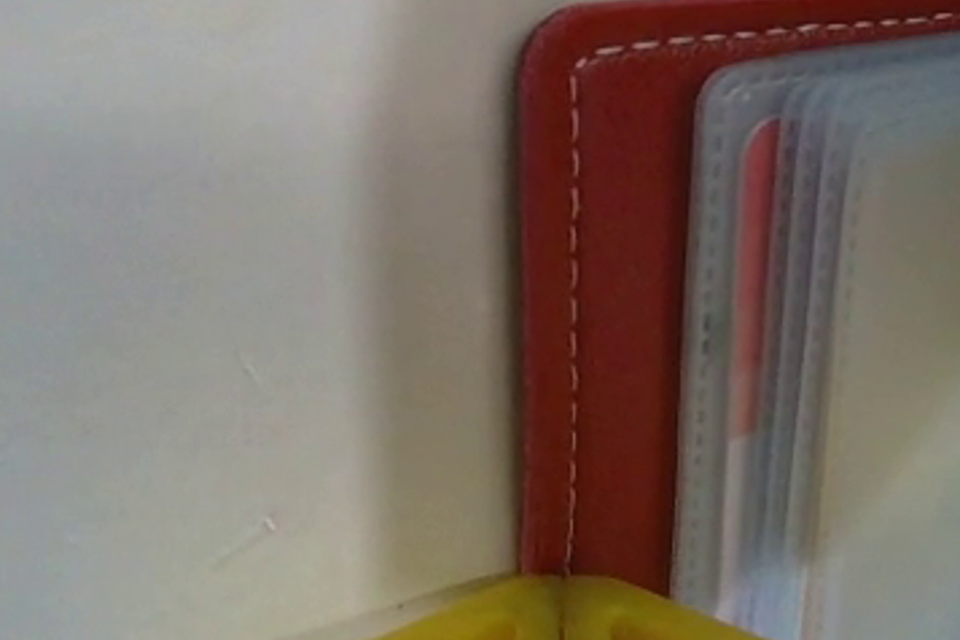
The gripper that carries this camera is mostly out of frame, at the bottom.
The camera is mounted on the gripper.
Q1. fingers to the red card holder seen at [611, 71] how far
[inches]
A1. Around 2.0 inches to the red card holder seen at [611, 71].

